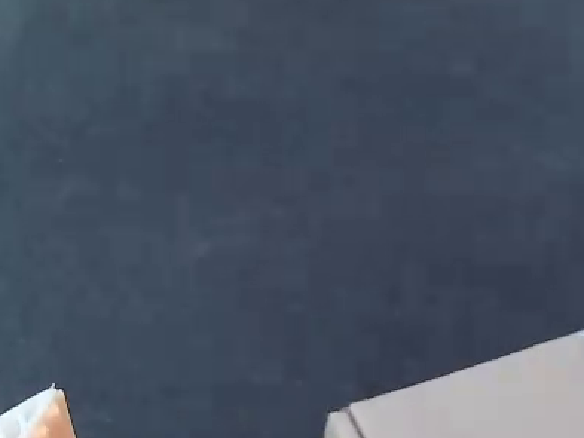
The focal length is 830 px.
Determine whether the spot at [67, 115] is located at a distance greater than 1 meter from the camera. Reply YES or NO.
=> NO
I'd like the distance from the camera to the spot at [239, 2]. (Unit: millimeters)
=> 559 millimeters
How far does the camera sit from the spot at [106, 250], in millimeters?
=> 408 millimeters
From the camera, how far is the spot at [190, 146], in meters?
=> 0.461 meters
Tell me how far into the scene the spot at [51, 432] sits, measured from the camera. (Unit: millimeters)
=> 117 millimeters
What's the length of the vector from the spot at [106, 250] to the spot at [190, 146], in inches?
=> 3.4 inches
